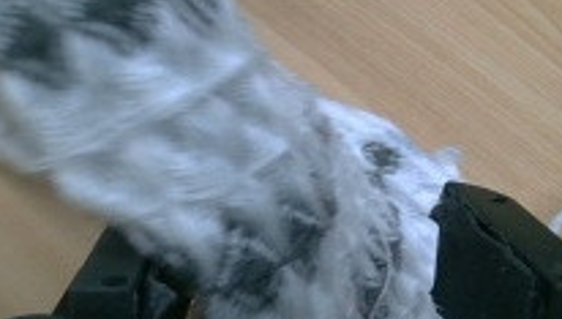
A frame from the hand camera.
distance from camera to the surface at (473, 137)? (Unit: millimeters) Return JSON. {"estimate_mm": 203}
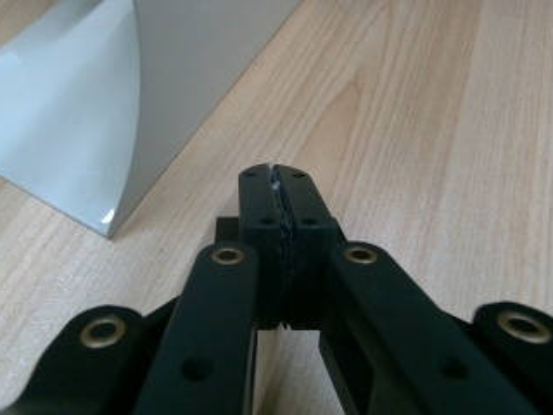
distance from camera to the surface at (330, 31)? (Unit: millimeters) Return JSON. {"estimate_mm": 160}
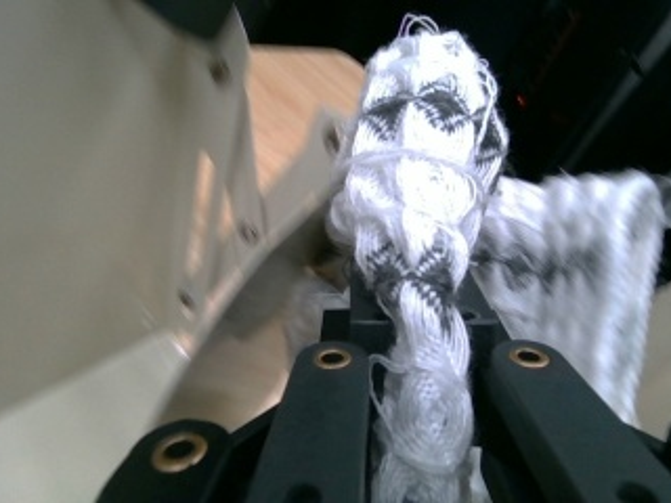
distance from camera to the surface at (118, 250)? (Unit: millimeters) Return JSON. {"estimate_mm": 185}
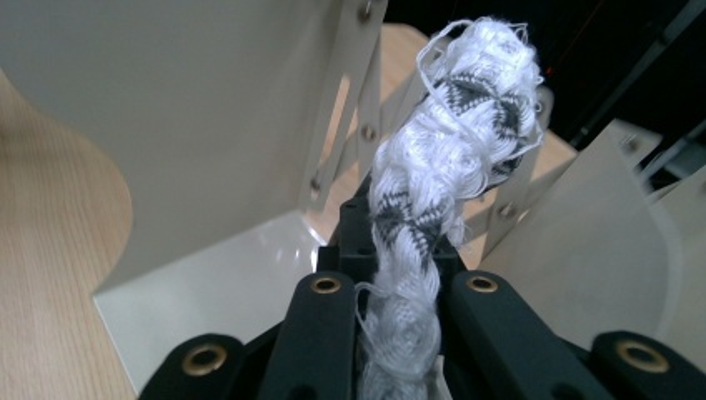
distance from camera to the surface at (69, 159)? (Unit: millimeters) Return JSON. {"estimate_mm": 248}
